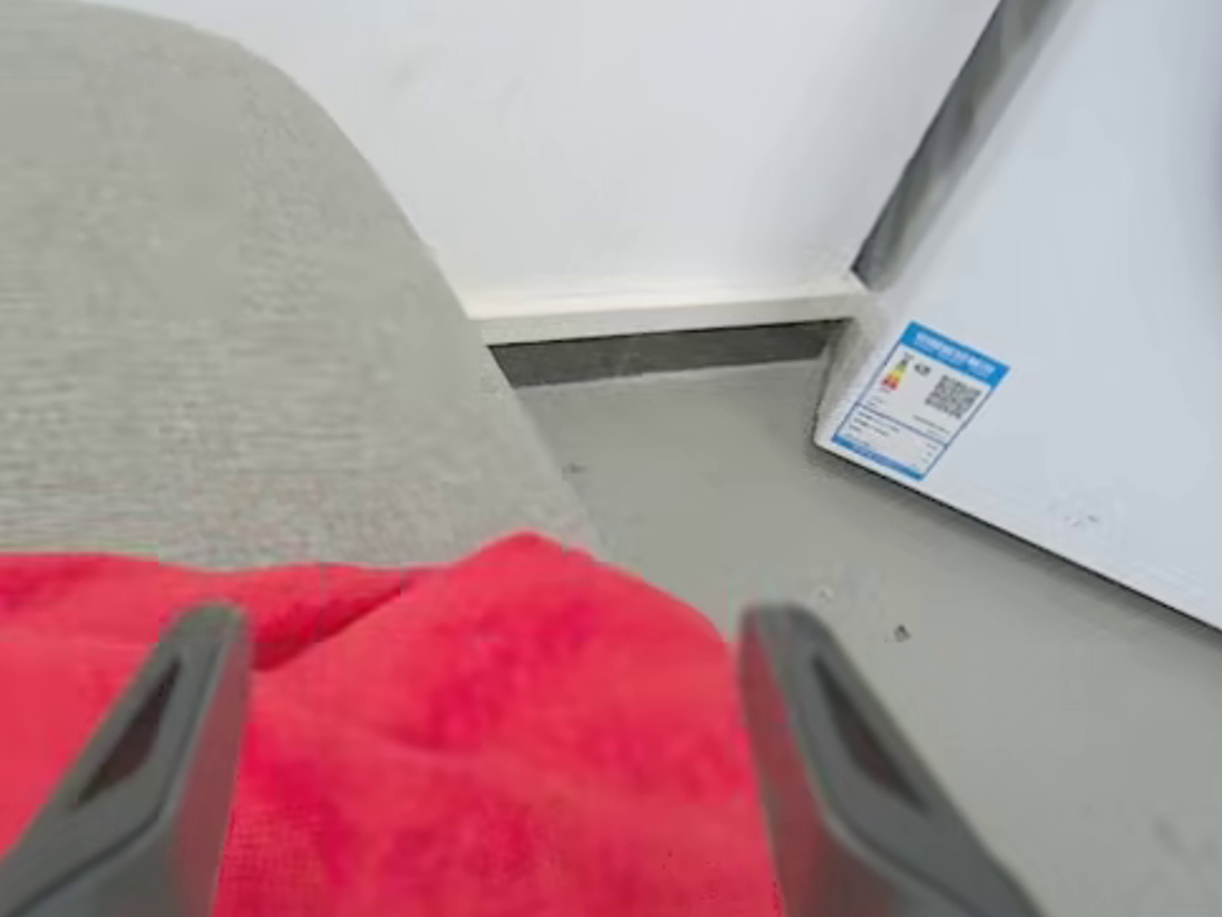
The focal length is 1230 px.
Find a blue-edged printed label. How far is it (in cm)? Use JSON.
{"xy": [936, 384], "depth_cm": 82.3}
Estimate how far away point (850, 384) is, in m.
0.862
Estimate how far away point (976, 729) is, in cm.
80.7
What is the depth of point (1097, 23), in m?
0.658
